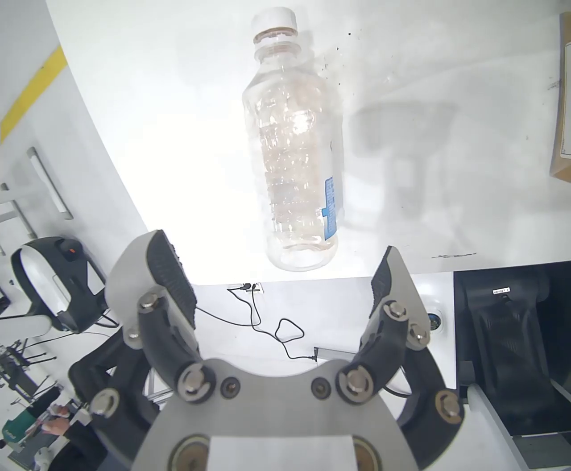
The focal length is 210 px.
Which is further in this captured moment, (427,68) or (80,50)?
(80,50)

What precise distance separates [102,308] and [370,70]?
2026 millimetres

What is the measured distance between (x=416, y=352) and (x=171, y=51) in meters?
0.286

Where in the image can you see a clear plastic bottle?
(294, 161)

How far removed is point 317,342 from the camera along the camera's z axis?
3.795ft

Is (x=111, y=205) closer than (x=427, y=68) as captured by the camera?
No

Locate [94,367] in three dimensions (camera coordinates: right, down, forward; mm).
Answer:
(-1124, 797, 1217)

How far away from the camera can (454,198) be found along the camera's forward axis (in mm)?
173

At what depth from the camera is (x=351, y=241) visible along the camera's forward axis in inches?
8.58

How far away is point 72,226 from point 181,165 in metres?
1.710

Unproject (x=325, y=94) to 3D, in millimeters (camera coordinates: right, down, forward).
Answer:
(39, -115, 168)

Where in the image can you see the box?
(563, 111)

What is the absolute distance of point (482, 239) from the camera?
0.591 feet

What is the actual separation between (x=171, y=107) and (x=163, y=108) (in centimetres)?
1.0

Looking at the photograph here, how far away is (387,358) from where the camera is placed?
0.230 ft

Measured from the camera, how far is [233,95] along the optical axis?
18.8 centimetres

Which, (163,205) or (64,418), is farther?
(64,418)

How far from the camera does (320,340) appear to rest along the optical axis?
114.3 centimetres

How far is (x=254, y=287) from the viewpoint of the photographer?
1129 mm
